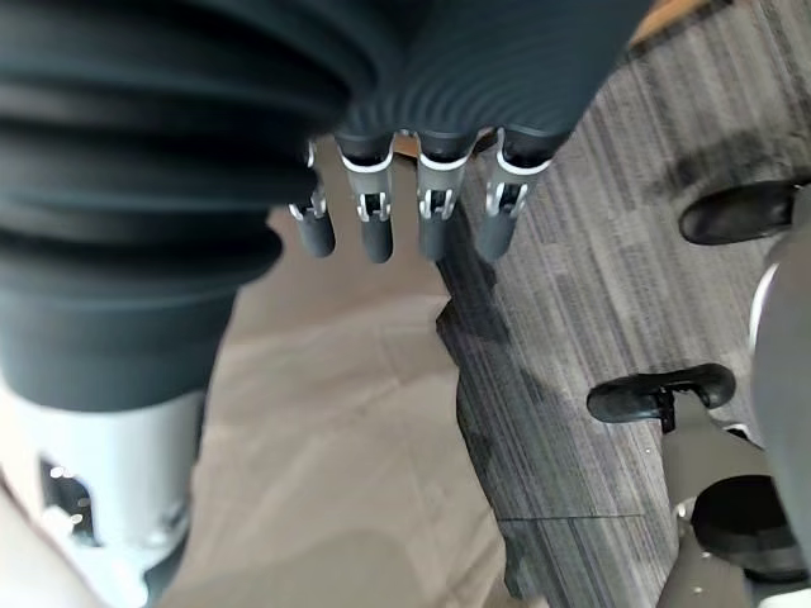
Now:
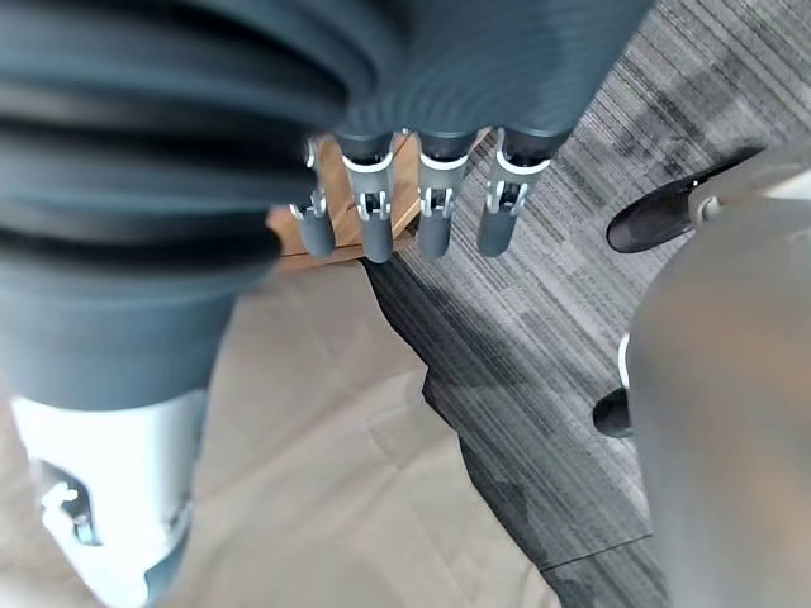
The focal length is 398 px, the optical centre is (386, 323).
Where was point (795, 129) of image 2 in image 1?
out of view
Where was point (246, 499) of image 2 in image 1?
[246, 360]
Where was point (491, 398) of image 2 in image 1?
[493, 351]
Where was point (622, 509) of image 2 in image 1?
[580, 488]
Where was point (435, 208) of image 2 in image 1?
on the gripper
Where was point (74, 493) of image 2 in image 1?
on the gripper
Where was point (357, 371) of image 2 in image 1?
[383, 276]
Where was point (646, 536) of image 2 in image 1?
[593, 517]
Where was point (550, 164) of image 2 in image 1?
[653, 120]
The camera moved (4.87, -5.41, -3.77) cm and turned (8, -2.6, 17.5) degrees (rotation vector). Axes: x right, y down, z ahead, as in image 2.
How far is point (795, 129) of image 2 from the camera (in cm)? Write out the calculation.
In image 1: out of view, so can't triangulate
Depth ≈ 46.8 cm
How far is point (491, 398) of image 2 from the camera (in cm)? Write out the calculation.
In image 1: (493, 351)
Lens distortion: small
Corrected for the turn = (493, 351) rotated by (-8, 2.6, -17.5) degrees = (526, 370)
Disparity in x = 526 - 491 = 35 px
Pixels from centre = 526 - 386 = 140 px
Depth = (focal length · move right - pixels from centre · move ahead) / disparity = (398 · 4.87 - 140 · (-3.77)) / 35 = (1938.26 - (-527.8)) / 35 = 2466.06 / 35 = 70.5 cm
